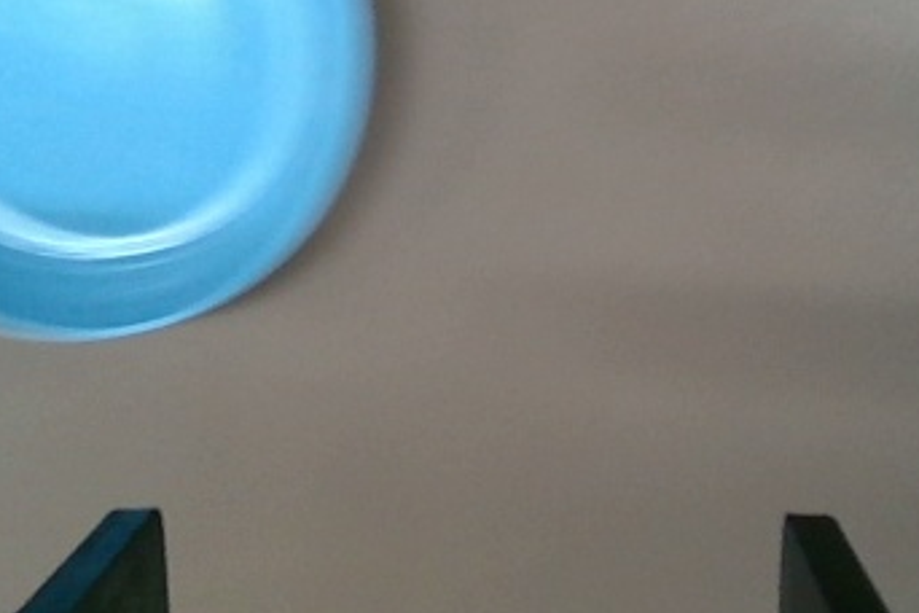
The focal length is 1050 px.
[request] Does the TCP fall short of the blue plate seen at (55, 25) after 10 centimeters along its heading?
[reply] yep
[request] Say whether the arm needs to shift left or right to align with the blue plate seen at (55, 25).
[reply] left
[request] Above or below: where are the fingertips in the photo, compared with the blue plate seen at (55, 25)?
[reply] below
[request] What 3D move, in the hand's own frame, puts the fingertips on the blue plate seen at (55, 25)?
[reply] left: 15.3 centimeters, up: 9.7 centimeters, forward: 19.6 centimeters
